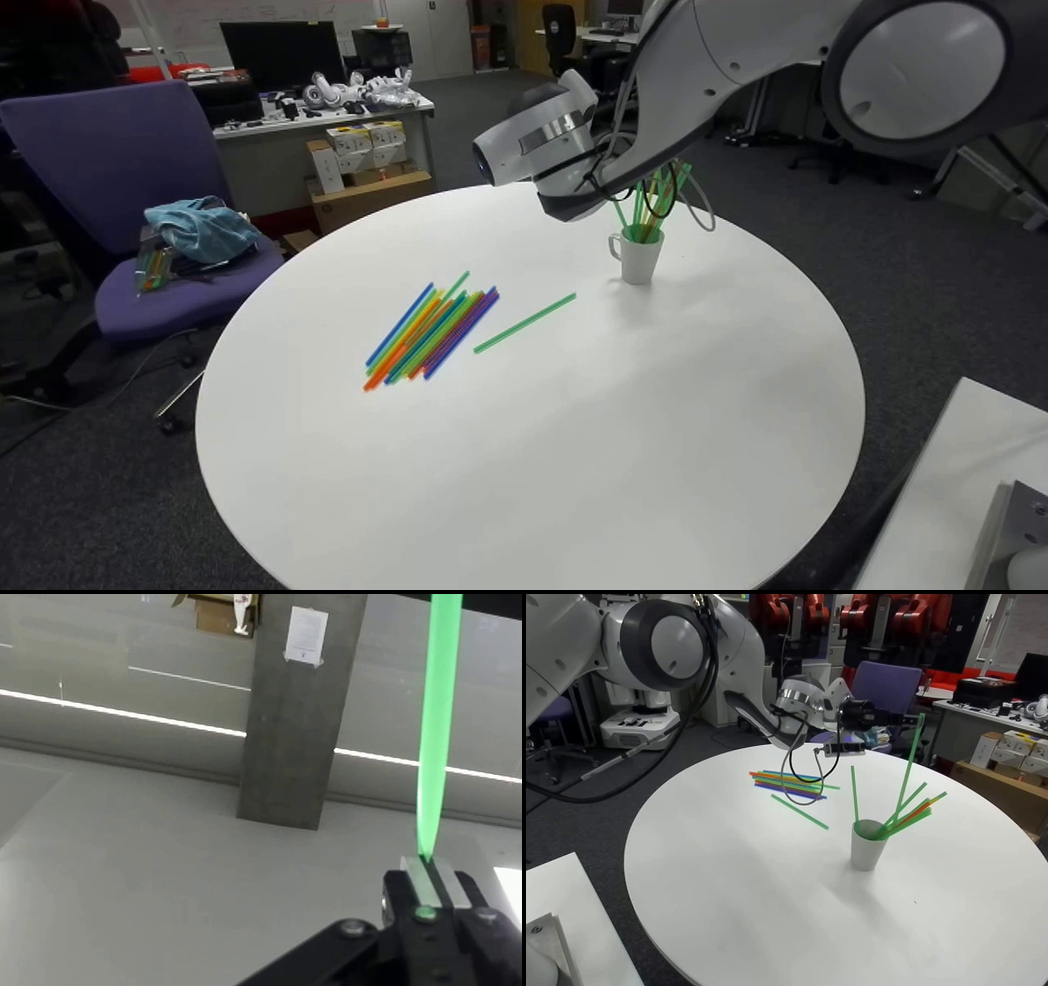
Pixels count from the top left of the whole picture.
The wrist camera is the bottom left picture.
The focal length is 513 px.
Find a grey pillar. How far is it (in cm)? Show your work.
Location: (296, 737)
Edges: (252, 679), (347, 694)
Span in pixels = sqrt((347 - 252)^2 + (694 - 679)^2) = 96 px
True span ≈ 57.8 cm
Distance = focal length * true span / span in pixels = 513 * 57.8 / 96 = 308.9 cm
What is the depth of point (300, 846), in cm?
342.7
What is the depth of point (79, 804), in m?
3.27
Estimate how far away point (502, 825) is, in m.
4.38
